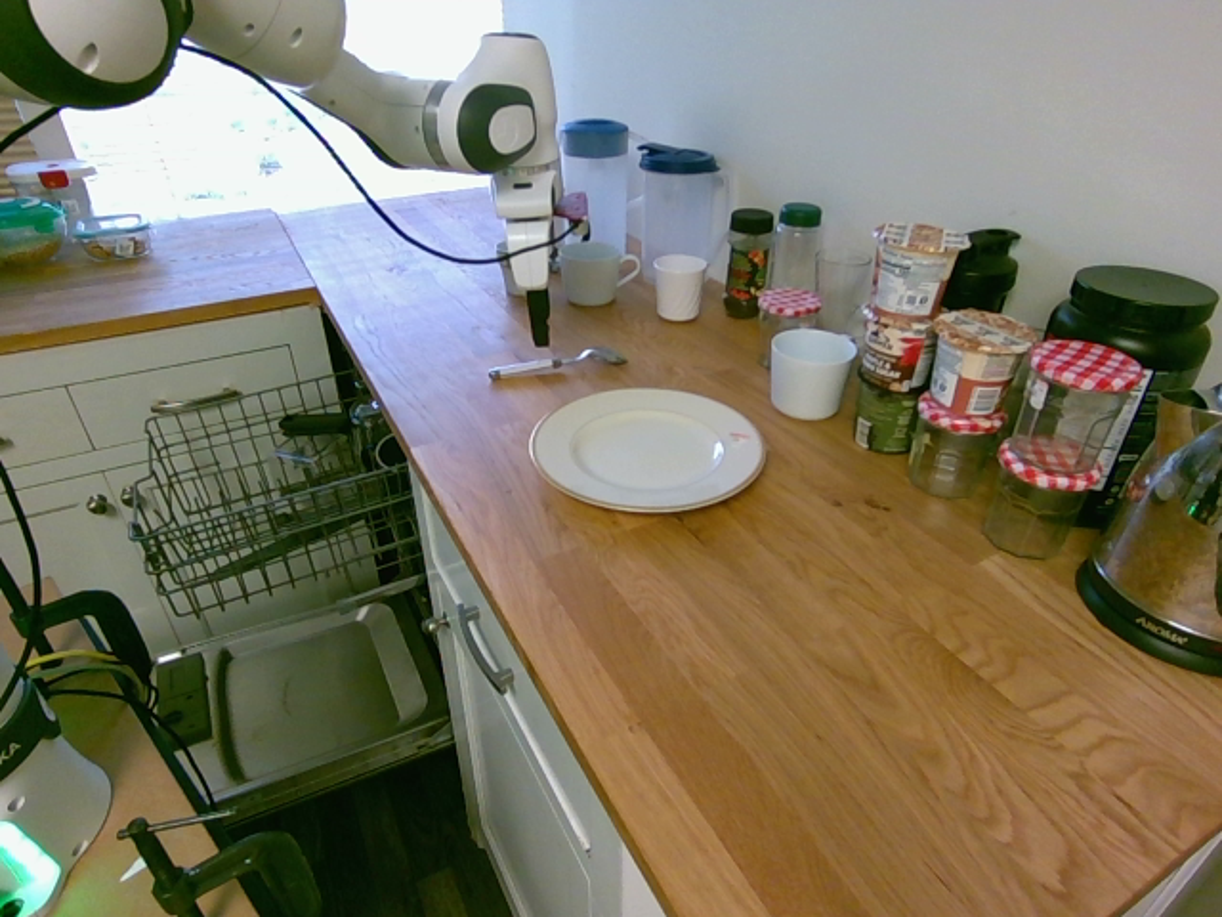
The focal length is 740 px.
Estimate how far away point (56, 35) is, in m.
0.390
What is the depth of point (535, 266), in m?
0.836
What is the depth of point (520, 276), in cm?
84.1
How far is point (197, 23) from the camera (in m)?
0.509
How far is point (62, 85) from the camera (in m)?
0.406
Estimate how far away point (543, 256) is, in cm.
83.1
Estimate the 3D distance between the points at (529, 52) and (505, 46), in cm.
2.7
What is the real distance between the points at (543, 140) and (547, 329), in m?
0.221
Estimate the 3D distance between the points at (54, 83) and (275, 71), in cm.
19.4
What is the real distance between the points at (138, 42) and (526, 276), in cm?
45.8
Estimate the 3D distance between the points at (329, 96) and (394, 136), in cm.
8.0
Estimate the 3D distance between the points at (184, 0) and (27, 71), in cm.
10.9
